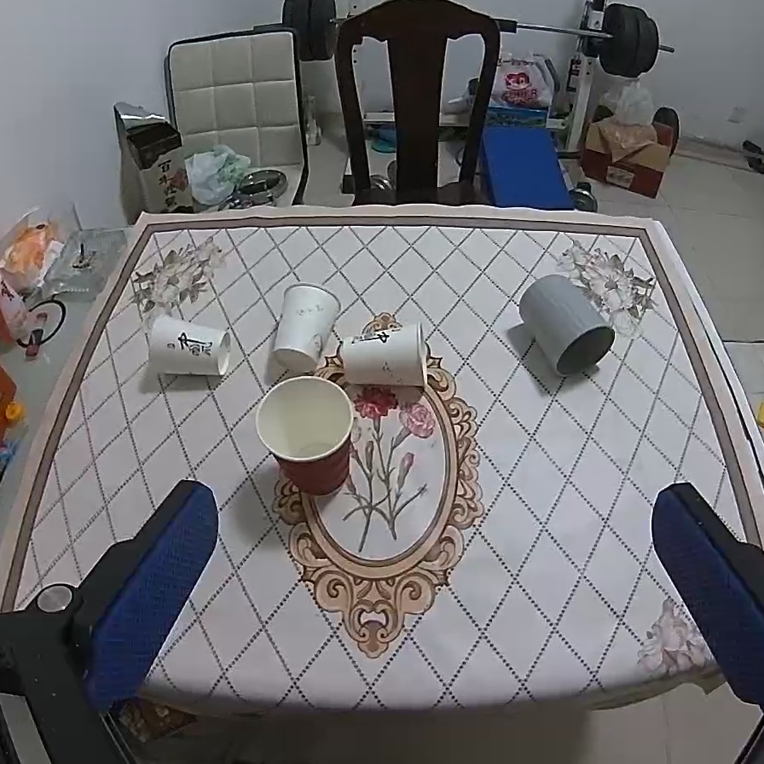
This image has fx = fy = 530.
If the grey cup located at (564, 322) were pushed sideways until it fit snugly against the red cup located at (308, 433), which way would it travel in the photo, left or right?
left
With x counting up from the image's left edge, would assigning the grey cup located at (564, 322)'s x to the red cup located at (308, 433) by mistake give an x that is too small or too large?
too large
